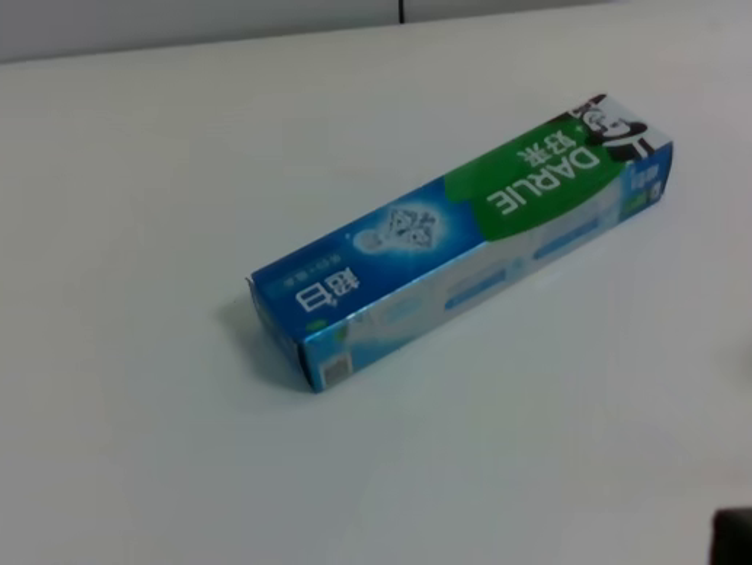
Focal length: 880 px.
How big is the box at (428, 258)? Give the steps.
True size ≈ 23.8 cm
Edges: (275, 338), (664, 135)
Apparent size = √((664 - 275)² + (338 - 135)²) = 439 px
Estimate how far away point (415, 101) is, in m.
0.596
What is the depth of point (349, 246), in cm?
44.6
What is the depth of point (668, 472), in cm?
41.0
